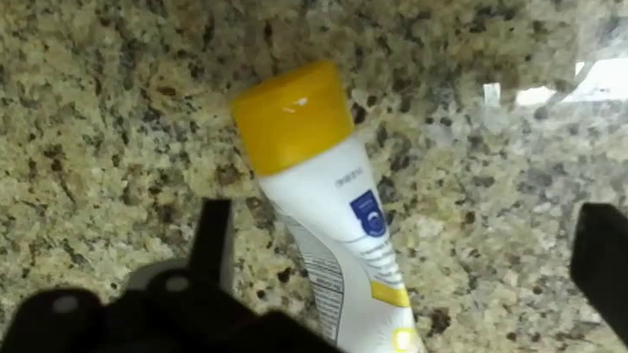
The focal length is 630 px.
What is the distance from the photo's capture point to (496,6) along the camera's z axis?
21.6cm

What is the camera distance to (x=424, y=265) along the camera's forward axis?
0.260m

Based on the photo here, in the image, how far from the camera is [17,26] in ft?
0.825

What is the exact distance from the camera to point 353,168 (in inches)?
8.23

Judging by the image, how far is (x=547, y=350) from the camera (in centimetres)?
26.5

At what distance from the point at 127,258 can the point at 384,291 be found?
127 mm

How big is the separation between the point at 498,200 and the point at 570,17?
2.81 inches

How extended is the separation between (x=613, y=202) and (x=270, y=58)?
5.42 inches

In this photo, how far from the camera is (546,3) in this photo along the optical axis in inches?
8.41

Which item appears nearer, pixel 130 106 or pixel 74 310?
pixel 74 310

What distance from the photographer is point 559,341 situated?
262 millimetres

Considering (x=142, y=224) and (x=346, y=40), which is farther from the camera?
(x=142, y=224)

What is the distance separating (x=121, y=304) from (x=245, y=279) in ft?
0.534

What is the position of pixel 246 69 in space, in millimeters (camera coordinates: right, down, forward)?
(-26, -42, 241)

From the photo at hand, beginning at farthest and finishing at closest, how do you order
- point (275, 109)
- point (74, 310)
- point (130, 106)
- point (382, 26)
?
point (130, 106) → point (382, 26) → point (275, 109) → point (74, 310)

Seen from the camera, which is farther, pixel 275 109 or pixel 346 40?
pixel 346 40

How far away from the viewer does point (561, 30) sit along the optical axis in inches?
8.50

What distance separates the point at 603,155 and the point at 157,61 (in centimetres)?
17.1

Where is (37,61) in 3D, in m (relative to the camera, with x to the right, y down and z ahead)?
(-0.115, -0.048, 0.256)

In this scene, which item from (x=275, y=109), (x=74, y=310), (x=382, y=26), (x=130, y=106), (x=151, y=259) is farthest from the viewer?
(x=151, y=259)

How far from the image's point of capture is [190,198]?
0.268 metres

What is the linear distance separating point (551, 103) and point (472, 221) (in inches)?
2.13

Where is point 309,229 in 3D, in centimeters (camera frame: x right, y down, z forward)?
(-0.2, 1.8, 22.1)
